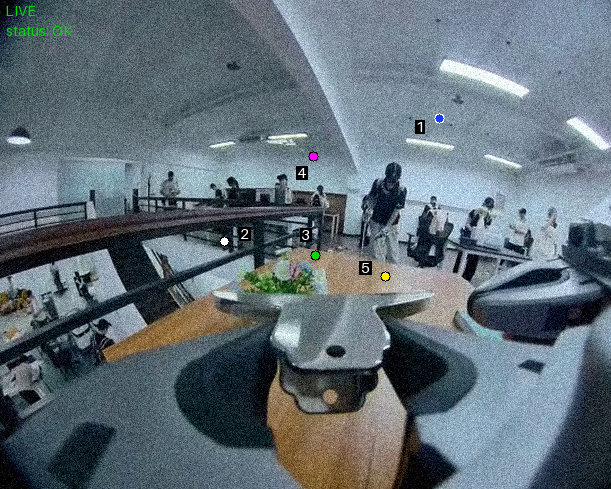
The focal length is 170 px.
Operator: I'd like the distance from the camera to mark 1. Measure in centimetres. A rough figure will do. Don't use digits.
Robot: Two hundred fifty centimetres.
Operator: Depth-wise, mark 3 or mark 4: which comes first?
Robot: Mark 3.
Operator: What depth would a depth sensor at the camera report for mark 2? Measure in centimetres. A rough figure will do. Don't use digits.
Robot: Three hundred eighteen centimetres.
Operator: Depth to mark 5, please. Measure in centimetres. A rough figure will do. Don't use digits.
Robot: Seventy-one centimetres.
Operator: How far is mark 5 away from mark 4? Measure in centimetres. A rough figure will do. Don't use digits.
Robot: Four hundred eighty-six centimetres.
